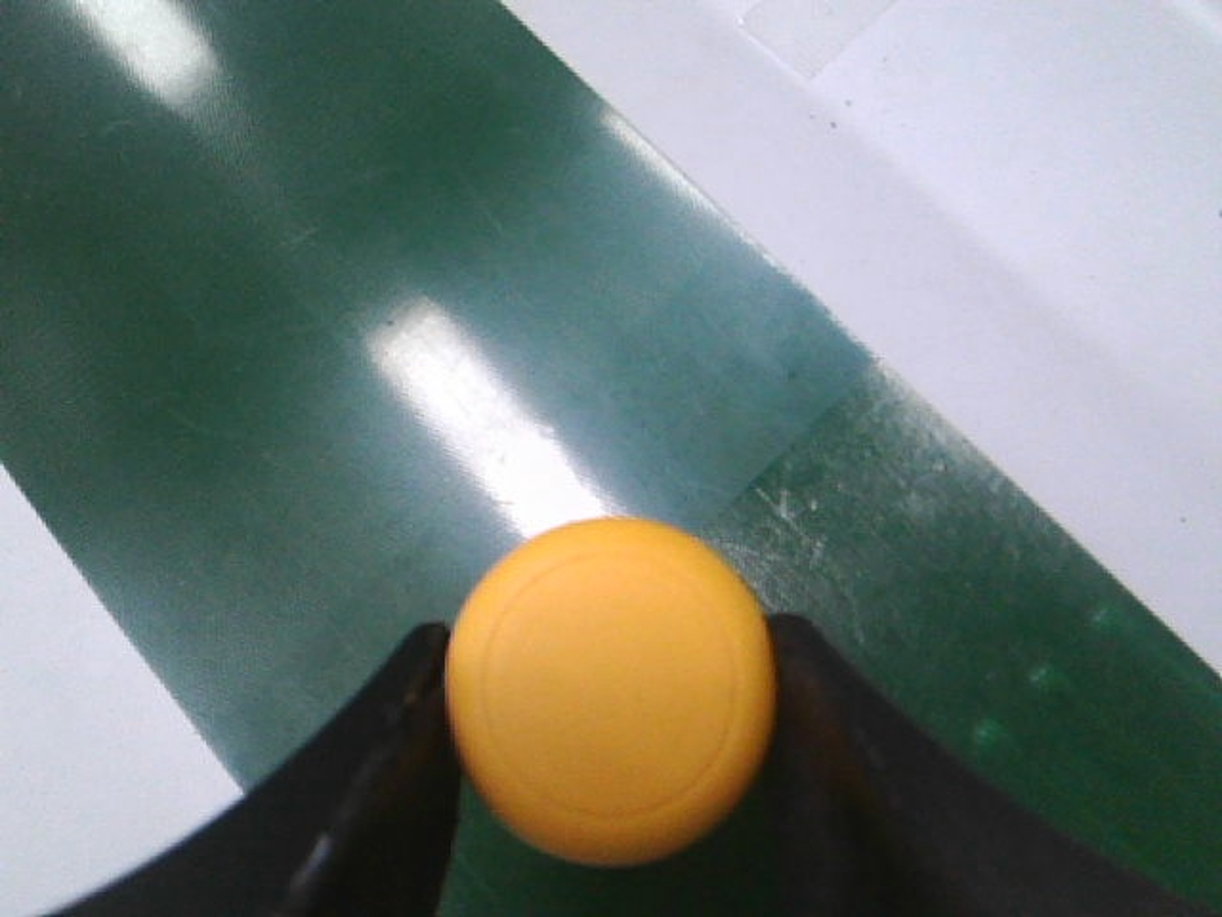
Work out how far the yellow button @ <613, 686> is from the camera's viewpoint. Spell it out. four inches
